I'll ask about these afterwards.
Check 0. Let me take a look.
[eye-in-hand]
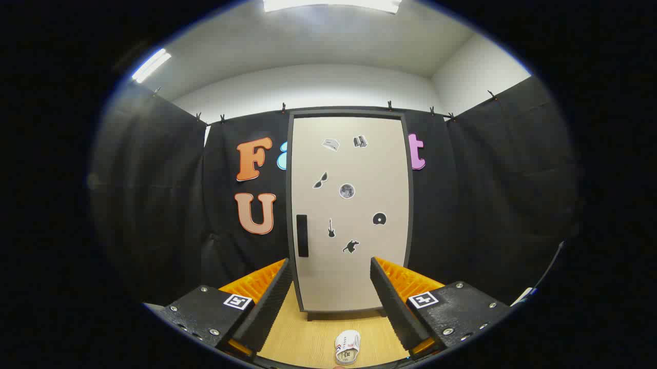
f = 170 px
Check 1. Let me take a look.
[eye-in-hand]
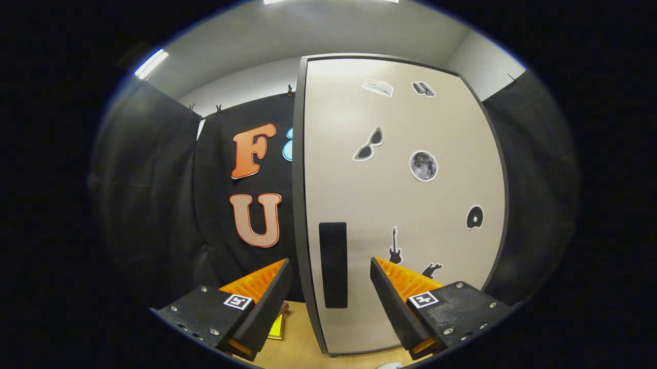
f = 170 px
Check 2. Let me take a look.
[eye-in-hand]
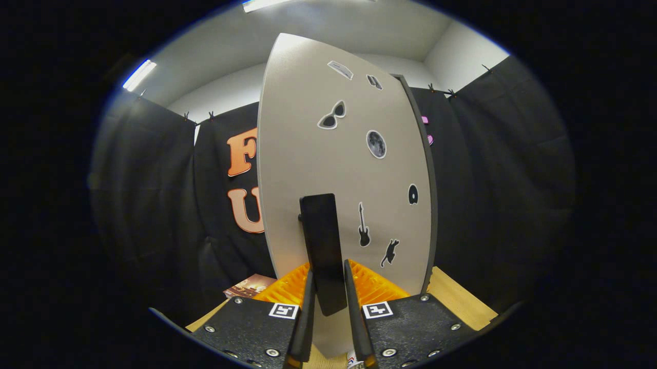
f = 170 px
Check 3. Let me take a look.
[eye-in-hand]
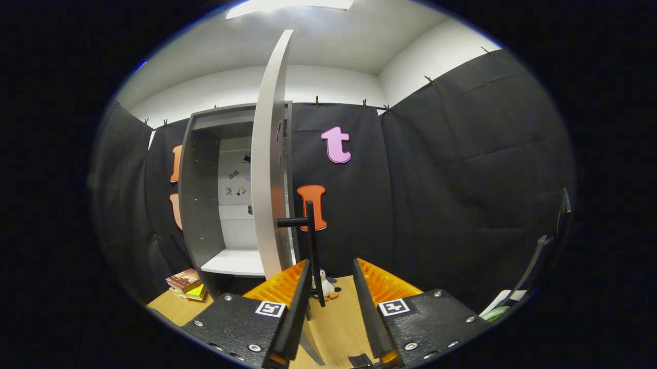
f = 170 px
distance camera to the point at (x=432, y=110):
29.3 inches.
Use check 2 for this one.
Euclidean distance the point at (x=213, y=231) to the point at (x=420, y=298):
45.8 inches.
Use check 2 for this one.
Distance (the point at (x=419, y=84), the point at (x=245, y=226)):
75.2 inches.
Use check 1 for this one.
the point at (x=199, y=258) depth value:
25.1 inches.
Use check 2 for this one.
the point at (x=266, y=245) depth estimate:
34.1 inches.
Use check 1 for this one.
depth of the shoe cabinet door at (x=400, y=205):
8.2 inches.
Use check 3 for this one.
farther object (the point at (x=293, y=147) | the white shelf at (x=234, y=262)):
The point at (x=293, y=147).
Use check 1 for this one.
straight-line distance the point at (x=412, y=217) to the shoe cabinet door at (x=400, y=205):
1.0 inches.
